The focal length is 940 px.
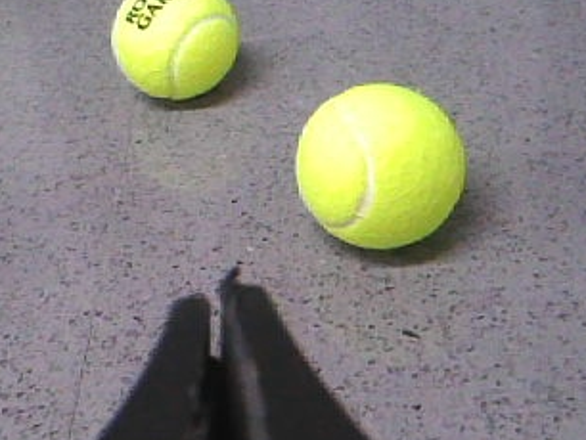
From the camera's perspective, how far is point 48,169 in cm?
46.9

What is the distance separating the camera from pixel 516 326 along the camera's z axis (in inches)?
14.32

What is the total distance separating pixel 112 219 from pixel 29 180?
0.059m

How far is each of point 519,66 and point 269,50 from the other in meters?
0.140

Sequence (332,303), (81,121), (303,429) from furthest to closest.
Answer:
1. (81,121)
2. (332,303)
3. (303,429)

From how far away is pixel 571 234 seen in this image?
0.400 m

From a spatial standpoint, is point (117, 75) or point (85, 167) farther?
point (117, 75)

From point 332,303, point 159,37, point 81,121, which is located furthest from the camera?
point 81,121

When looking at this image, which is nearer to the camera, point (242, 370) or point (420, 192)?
point (242, 370)

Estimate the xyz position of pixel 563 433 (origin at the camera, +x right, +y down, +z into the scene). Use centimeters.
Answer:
(8.6, 6.7, 32.6)

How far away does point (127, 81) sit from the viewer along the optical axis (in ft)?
1.746

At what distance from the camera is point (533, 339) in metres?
0.357

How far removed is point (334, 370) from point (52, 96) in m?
0.261

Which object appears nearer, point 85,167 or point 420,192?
point 420,192

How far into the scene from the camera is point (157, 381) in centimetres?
9.2

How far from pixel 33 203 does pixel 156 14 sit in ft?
0.373

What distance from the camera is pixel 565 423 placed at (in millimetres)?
329

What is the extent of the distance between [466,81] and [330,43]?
0.291 ft

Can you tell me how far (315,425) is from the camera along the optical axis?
0.085 m

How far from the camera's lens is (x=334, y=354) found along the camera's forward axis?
0.358m

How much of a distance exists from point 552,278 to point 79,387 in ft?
0.606

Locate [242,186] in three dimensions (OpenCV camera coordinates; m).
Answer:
(-0.024, -0.016, 0.444)

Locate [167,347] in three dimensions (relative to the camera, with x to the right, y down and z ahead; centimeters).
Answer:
(-1.3, 1.3, 9.9)
